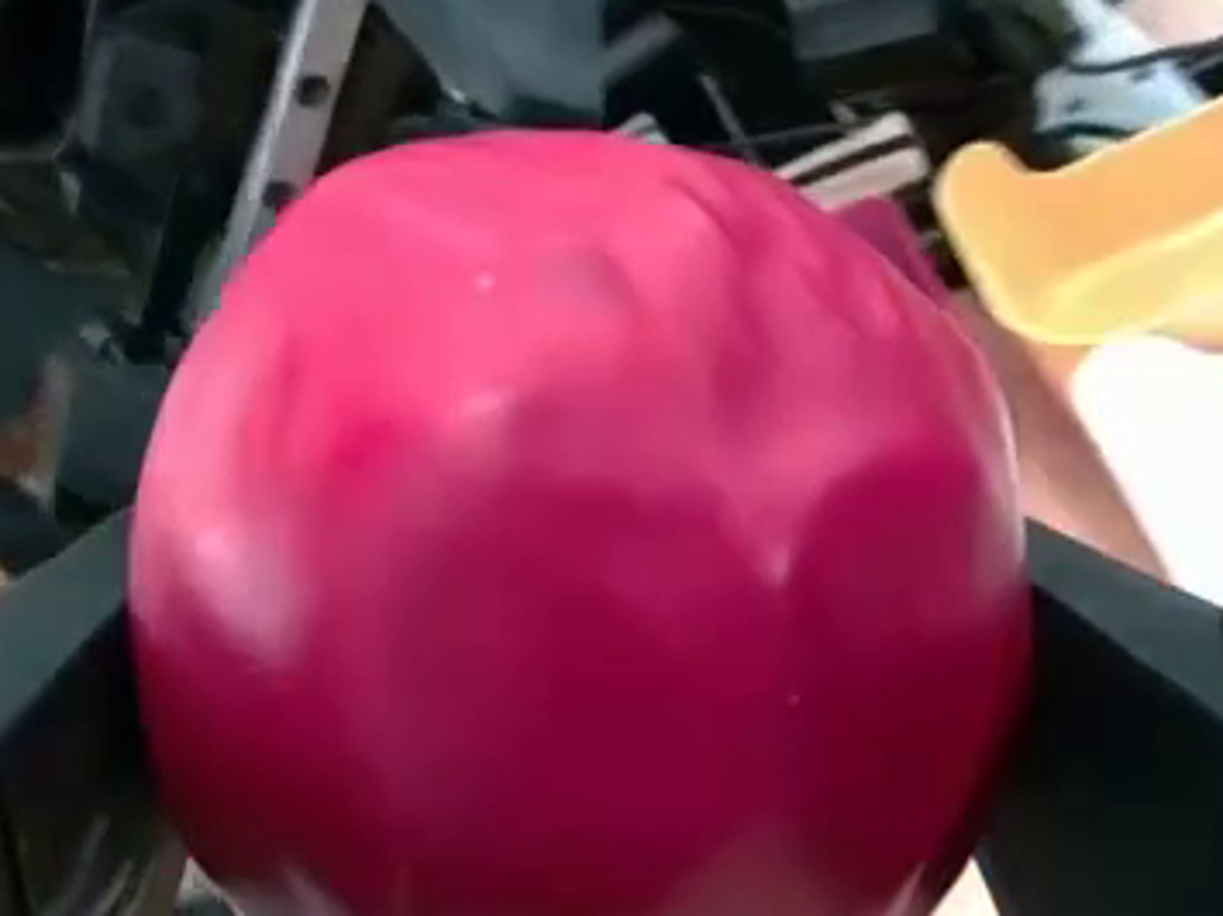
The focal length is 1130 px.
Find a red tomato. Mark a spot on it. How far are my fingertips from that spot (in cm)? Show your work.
Where the fingertips would meet: pixel (563, 522), depth ~ 10.9 cm
Red tomato: pixel (580, 532), depth ~ 6.3 cm
Ahead = object depth - fingertip depth = 6.3 - 10.9 = -4.6 cm
Right of the fingertips ~ -0.3 cm
Down from the fingertips ~ -0.7 cm
Distance = sqrt(ahead**2 + right**2 + down**2) = sqrt((-4.6)**2 + (-0.3)**2 + (-0.7)**2) = 4.7 cm
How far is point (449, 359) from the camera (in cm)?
6.7
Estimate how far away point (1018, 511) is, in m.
0.076
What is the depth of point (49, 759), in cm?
6.7
